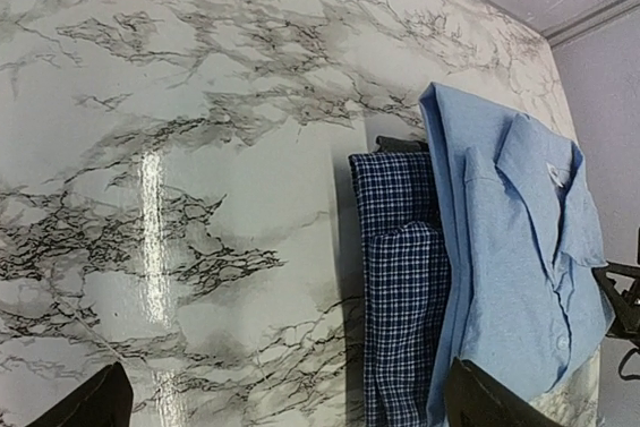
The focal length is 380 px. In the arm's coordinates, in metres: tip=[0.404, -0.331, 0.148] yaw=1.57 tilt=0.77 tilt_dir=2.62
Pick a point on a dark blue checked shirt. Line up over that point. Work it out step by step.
Dark blue checked shirt: at (404, 255)
Spot straight below the gripper: (189, 327)
Error right in the picture ≈ 0.119 m
Error up in the picture ≈ 0.041 m
Picture right, in the arm's axes = (cos(yaw), sin(yaw)) = (cos(1.57), sin(1.57)) = (0.001, 1.000)
Picture up, in the arm's axes = (-sin(yaw), cos(yaw)) = (-1.000, 0.001)
Move = error right · picture right + error up · picture up = 0.119 · (0.001, 1.000) + 0.041 · (-1.000, 0.001) = (-0.041, 0.119) m
Target = tip + move = (0.404, -0.331) + (-0.041, 0.119) = (0.363, -0.212) m
Length of the move = √((-0.041)² + 0.119²) = 0.126 m
Lined up before the move (within 0.02 m)? 0.126 ≥ 0.02, so no
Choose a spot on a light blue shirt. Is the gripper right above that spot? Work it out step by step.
Light blue shirt: at (528, 309)
Spot straight below the gripper: (189, 327)
Error right in the picture ≈ 0.201 m
Error up in the picture ≈ -0.002 m
Picture right, in the arm's axes = (cos(yaw), sin(yaw)) = (cos(1.57), sin(1.57)) = (0.001, 1.000)
Picture up, in the arm's axes = (-sin(yaw), cos(yaw)) = (-1.000, 0.001)
Move = error right · picture right + error up · picture up = 0.201 · (0.001, 1.000) + (-0.002) · (-1.000, 0.001) = (0.002, 0.201) m
Target = tip + move = (0.404, -0.331) + (0.002, 0.201) = (0.406, -0.130) m
Length of the move = √(0.002² + 0.201²) = 0.201 m
Lined up (within 0.02 m)? 0.201 ≥ 0.02, so no
